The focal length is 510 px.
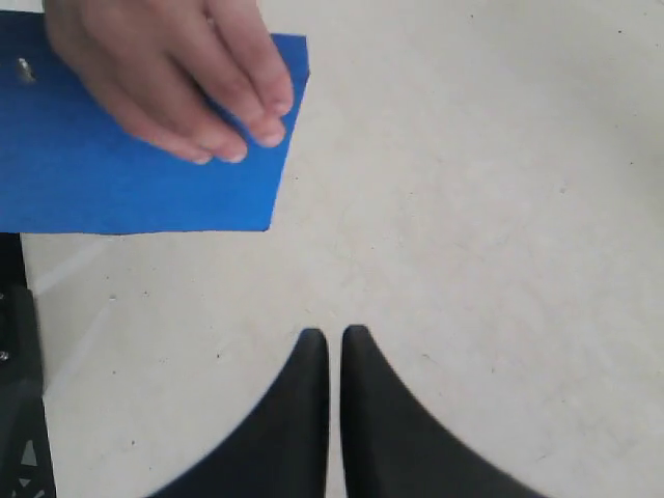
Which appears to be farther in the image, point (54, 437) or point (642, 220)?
point (54, 437)

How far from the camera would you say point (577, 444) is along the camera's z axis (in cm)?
34.5

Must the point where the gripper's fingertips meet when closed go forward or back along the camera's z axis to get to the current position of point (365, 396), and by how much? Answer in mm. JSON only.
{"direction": "back", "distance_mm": 35}

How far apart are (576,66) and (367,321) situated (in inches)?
12.61

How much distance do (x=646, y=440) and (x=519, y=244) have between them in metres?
0.163

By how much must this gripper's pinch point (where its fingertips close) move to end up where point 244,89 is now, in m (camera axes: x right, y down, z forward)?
(-0.035, -0.087, 0.077)

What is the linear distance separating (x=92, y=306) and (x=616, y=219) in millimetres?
500

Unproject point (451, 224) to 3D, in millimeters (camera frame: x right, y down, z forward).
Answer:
(108, -3, 456)

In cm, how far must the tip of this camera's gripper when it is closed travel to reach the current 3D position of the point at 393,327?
31.3

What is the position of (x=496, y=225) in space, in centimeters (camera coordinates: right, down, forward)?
(14.3, -0.2, 44.3)

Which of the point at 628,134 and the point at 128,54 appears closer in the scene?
the point at 128,54

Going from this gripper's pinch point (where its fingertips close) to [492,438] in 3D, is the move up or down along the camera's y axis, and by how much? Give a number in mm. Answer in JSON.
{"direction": "down", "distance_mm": 114}

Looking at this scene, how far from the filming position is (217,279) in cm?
50.5

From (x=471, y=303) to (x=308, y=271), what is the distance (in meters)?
0.150

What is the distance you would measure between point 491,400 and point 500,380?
0.017 metres

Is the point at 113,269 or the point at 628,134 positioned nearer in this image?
the point at 628,134

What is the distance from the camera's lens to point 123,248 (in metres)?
0.564

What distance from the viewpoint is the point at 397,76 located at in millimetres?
569

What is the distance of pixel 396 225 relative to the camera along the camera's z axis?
47.4cm

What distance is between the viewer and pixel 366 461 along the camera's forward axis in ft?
0.224

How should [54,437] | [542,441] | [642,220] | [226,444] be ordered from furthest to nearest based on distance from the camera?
1. [54,437]
2. [642,220]
3. [542,441]
4. [226,444]

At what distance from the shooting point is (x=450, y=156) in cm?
49.4

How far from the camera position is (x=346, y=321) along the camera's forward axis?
1.445 feet

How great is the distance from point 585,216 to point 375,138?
21.5 centimetres

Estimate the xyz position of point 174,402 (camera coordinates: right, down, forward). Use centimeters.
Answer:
(-13.7, 15.3, 45.2)

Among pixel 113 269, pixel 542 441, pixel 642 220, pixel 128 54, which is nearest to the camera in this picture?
pixel 128 54

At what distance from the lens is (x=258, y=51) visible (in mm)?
191
